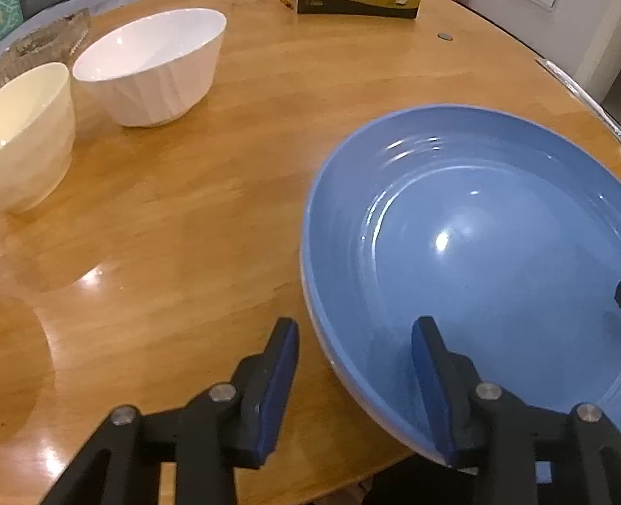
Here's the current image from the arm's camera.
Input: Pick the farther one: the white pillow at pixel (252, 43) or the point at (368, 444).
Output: This image doesn't seem to have a white pillow in it.
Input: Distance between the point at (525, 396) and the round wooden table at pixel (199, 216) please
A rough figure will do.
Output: They're about 183 mm apart.
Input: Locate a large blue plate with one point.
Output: (488, 250)
